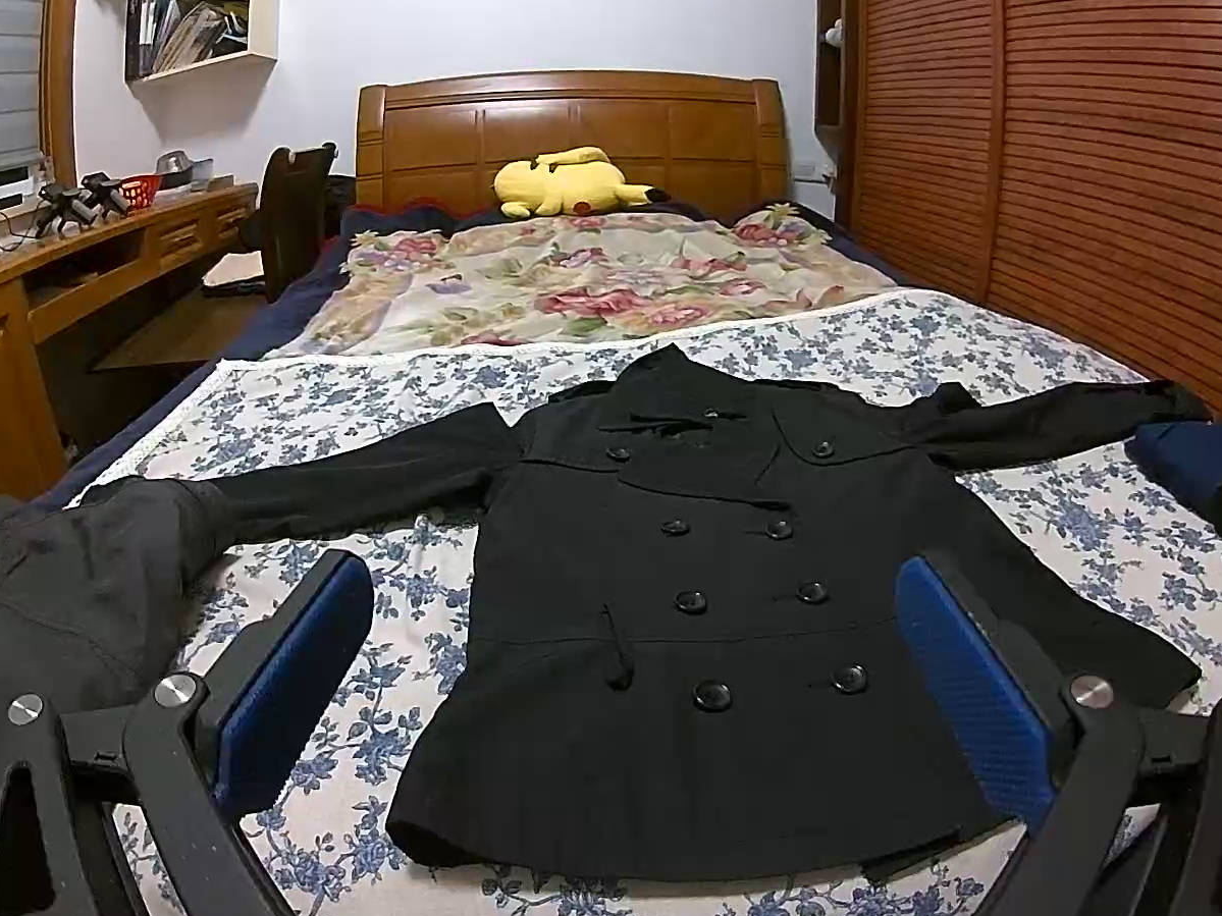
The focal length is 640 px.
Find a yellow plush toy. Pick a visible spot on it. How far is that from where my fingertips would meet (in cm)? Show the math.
Where the fingertips would meet: at (628, 557), depth: about 13.1 cm
Yellow plush toy: at (577, 178), depth: about 179.2 cm
Forward = object depth - fingertip depth = 179.2 - 13.1 = 166.1 cm
Right of the fingertips: about -15.5 cm
Down from the fingertips: about -66.4 cm
Total distance = sqrt(forward^2 + right^2 + down^2) = sqrt(166.1^2 + (-15.5)^2 + (-66.4)^2) = 179.6 cm
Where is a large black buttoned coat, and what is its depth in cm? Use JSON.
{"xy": [690, 689], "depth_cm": 34.6}
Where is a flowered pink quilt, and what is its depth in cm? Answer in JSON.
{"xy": [617, 275], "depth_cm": 140.2}
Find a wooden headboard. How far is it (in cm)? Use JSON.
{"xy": [696, 138], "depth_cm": 198.9}
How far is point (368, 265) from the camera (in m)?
1.48
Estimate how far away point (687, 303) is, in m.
1.19
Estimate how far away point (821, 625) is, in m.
0.40
